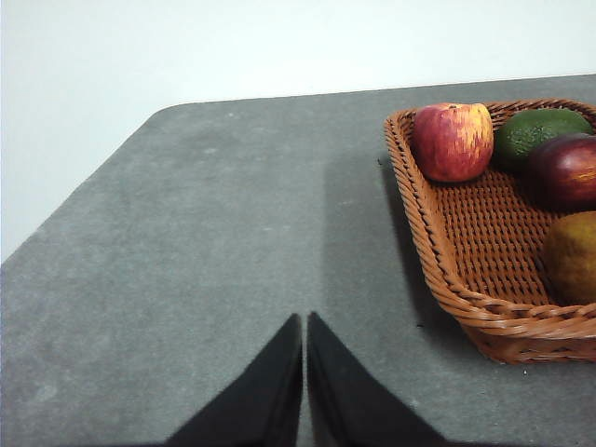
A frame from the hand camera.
Pick the farther one: the point at [544, 135] or the point at [345, 37]. -> point at [345, 37]
What's the distance to the point at [505, 107] from the camera position? Measure in mm. Digits only. -> 410
Which object lies further away from the lens, the point at [43, 285] or the point at [196, 171]? -> point at [196, 171]
